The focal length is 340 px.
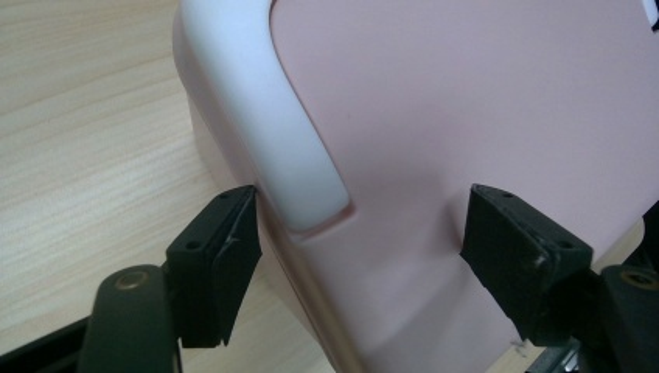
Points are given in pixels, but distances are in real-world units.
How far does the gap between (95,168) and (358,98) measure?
182mm

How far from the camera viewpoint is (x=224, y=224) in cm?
7.8

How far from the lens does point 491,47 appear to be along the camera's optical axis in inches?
5.36

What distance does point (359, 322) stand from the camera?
0.303 ft

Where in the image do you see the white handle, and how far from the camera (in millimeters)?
[280,123], 89 millimeters

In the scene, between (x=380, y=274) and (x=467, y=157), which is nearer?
(x=380, y=274)

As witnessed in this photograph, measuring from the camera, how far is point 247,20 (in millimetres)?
87

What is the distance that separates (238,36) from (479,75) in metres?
0.092

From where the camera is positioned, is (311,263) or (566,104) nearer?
(311,263)

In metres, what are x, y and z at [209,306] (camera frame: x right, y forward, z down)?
(-0.025, 0.068, 0.024)

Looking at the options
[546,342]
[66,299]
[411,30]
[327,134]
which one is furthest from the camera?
[66,299]

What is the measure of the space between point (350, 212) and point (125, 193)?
172 mm

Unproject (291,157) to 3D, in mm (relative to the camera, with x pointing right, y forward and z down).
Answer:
(-10, 89, -8)

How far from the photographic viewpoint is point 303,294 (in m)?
0.099

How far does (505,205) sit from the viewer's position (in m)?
0.084

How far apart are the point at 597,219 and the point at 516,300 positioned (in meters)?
0.111

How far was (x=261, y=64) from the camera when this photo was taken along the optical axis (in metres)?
0.088

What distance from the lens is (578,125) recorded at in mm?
159
